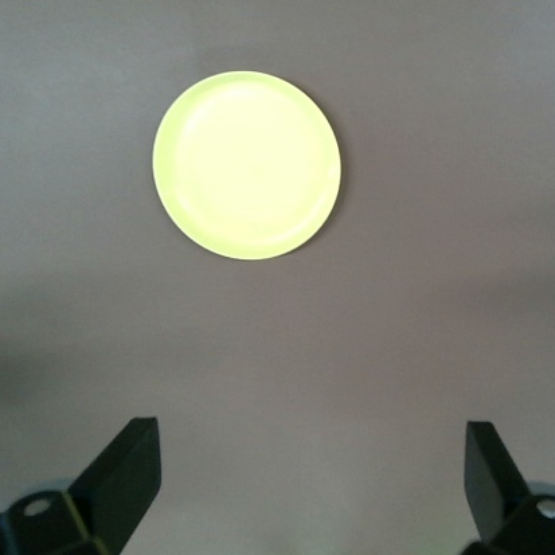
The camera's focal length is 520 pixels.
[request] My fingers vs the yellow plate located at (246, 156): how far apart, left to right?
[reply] left by 9.1cm
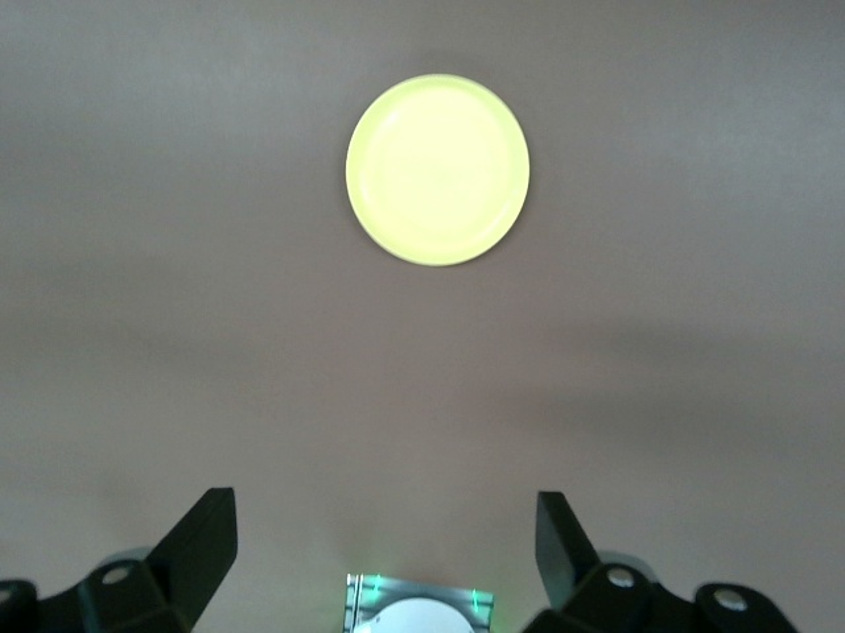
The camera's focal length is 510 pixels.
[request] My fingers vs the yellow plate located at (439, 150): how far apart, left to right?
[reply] right by 2.8cm
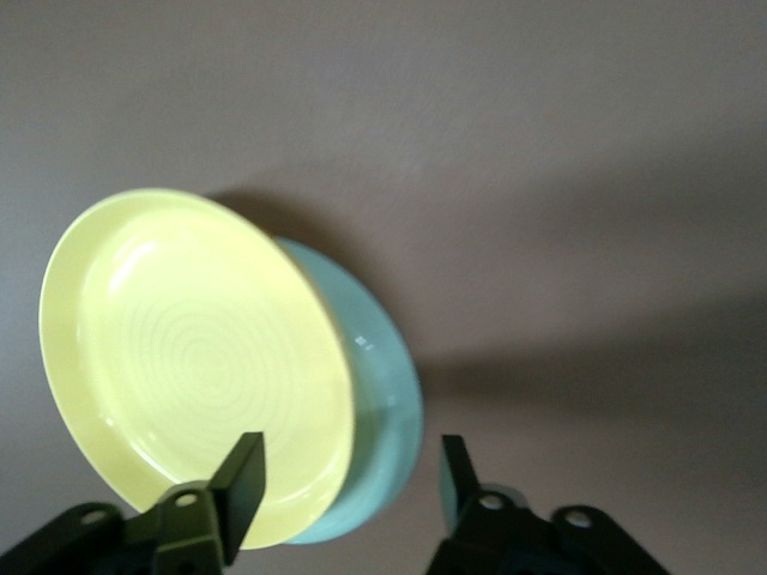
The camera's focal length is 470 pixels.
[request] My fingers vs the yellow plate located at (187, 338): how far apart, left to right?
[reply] left by 9.4cm
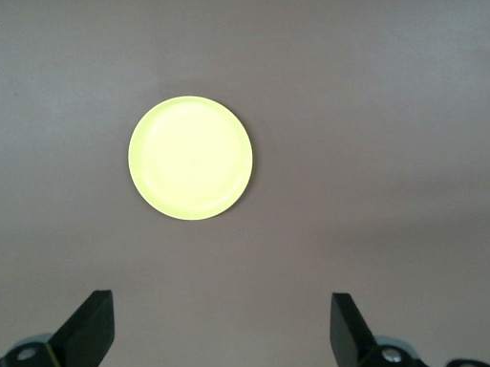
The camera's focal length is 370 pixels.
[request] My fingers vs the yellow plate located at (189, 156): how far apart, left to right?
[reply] left by 7.7cm
